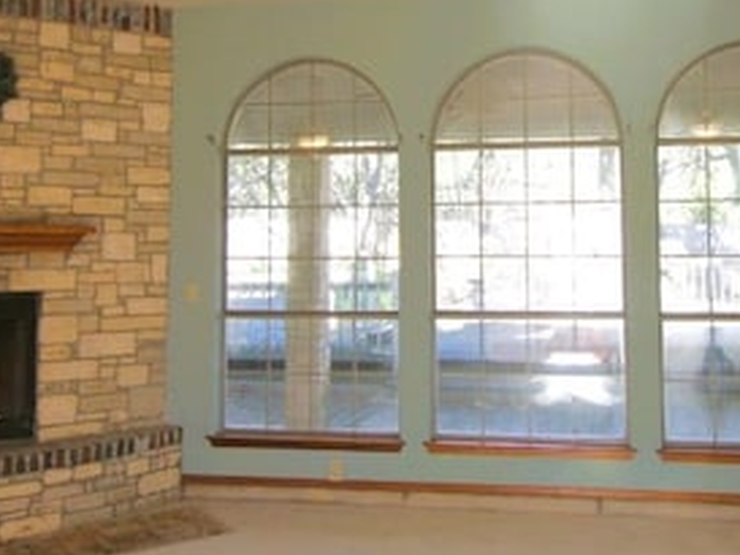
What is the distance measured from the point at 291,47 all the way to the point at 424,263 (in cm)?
157

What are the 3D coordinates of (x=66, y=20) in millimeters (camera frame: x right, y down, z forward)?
(-1753, -1516, 5195)

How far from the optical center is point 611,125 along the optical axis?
4911 mm

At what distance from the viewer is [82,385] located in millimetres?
5327

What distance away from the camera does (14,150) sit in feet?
16.8

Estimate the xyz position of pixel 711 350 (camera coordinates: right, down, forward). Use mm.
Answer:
(1934, 409, 4847)

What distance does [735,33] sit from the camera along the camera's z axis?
4646 millimetres

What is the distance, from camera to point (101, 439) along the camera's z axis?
208 inches

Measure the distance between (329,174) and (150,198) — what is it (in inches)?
43.1

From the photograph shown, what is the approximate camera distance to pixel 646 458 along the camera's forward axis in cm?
489

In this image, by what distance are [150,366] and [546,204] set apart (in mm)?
2567

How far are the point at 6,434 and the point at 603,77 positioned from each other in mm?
3897

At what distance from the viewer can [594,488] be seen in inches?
196

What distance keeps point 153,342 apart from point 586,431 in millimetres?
2637

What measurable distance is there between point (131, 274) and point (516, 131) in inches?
96.8

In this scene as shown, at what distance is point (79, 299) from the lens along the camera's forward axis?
5311 mm

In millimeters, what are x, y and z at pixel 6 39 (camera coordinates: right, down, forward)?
(-2029, -1362, 5072)

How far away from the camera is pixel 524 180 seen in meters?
5.11
